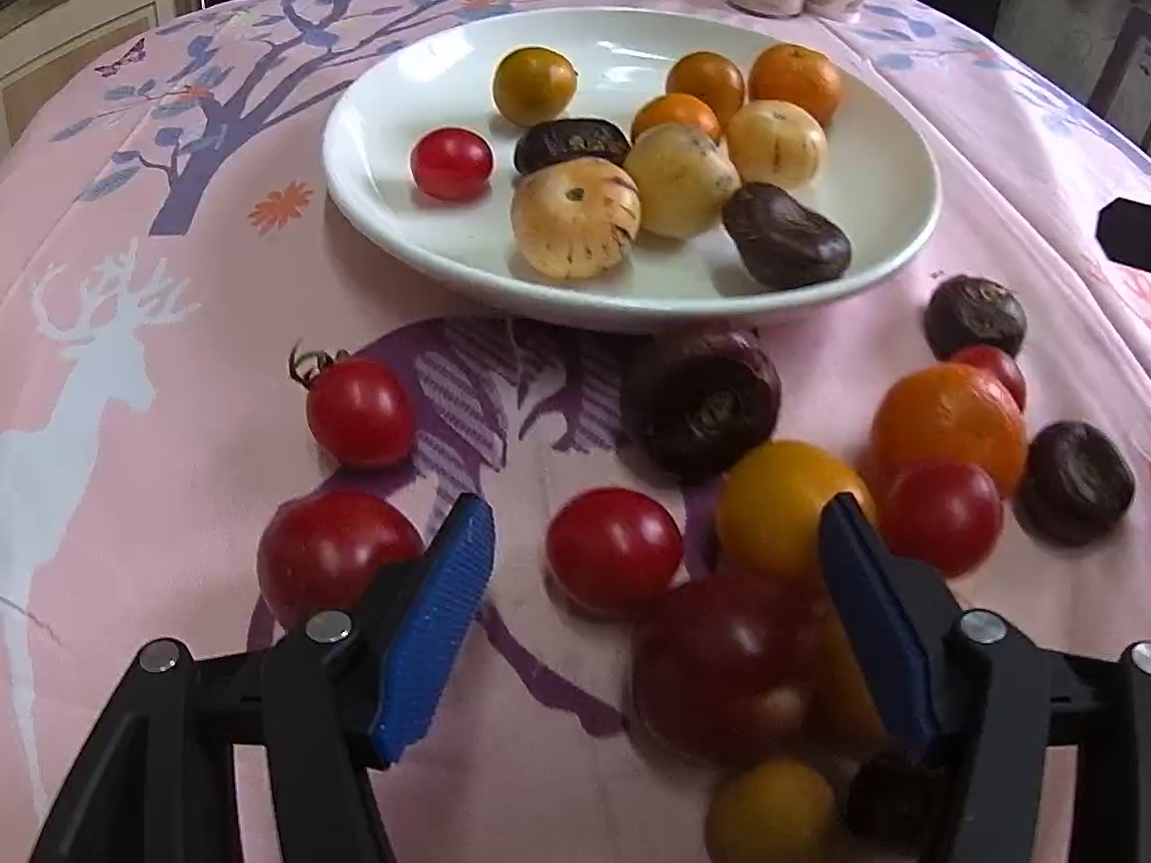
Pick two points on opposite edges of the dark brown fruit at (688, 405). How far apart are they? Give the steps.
Actual size ≈ 3.9 cm
Edges: (637, 444), (762, 351)
Apparent size = √((762 − 637)² + (444 − 351)²) = 156 px
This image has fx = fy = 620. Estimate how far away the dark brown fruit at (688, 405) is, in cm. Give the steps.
Depth = focal length × actual size / apparent size = 620 × 3.9 / 156 = 15.5 cm
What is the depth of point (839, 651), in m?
0.113
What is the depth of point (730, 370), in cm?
15.2
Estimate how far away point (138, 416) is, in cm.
15.2
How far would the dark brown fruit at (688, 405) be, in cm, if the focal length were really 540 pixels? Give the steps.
Depth = focal length × actual size / apparent size = 540 × 3.9 / 156 = 13.5 cm
